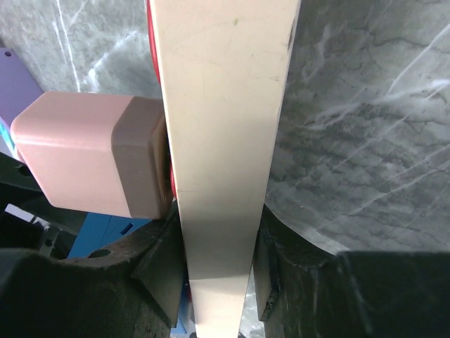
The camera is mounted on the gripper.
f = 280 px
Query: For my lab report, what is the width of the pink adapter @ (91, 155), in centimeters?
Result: The pink adapter @ (91, 155): about 4.4 cm.
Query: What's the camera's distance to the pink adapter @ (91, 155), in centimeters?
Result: 8.4 cm, roughly.
